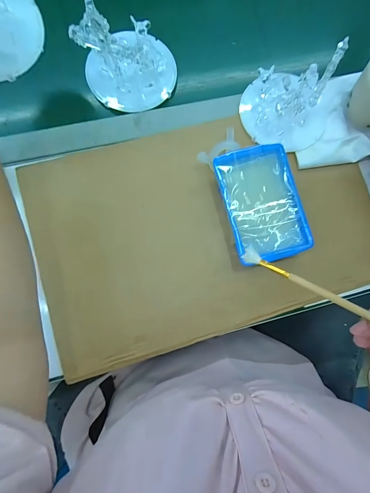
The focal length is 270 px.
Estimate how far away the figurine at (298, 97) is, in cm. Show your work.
Edges: (339, 42), (307, 147)
Physical span ≈ 15.4 cm
Span in the image = √((339 - 307)² + (147 - 42)²) = 110 px
Depth = focal length · physical span / span in the image = 270 · 15.4 / 110 = 37.8 cm
